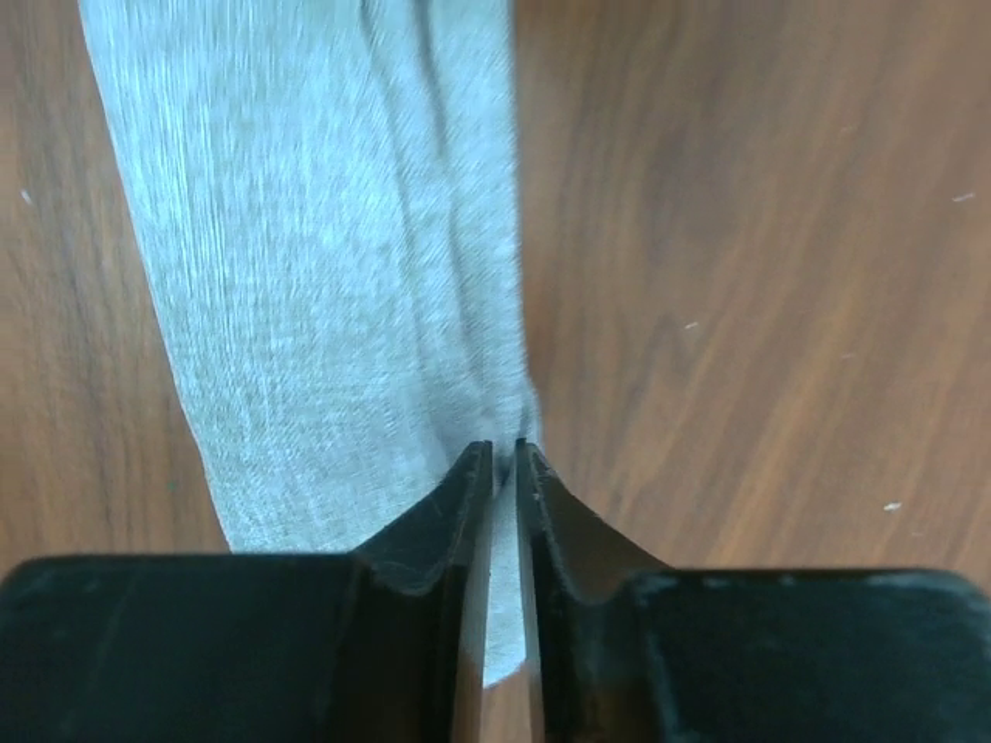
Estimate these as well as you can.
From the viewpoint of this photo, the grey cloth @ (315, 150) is 148 millimetres away.
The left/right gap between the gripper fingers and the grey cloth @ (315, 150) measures 46 millimetres left.
